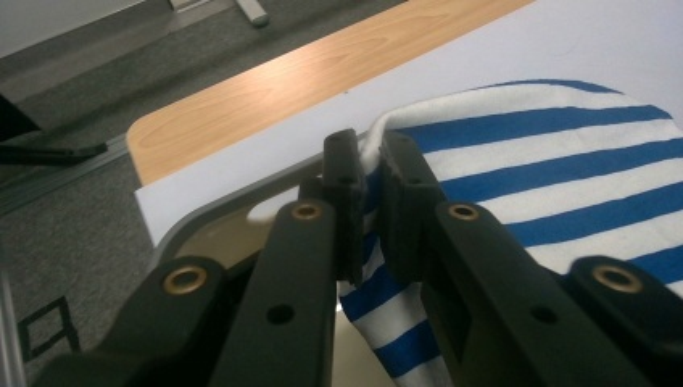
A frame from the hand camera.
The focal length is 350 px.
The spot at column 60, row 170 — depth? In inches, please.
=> 43.5 inches
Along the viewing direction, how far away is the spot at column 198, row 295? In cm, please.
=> 6.0 centimetres
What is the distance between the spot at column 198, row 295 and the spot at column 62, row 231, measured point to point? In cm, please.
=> 123.5 centimetres
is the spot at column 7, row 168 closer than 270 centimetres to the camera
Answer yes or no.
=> yes
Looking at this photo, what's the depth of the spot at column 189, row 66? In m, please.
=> 1.304 metres
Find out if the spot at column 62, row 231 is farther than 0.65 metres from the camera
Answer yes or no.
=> yes
